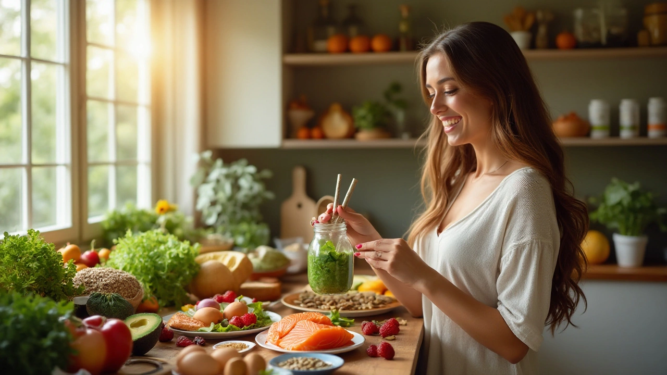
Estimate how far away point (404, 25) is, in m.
3.307
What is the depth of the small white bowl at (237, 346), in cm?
164.6
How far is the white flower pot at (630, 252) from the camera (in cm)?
310.9
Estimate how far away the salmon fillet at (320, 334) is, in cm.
159.4
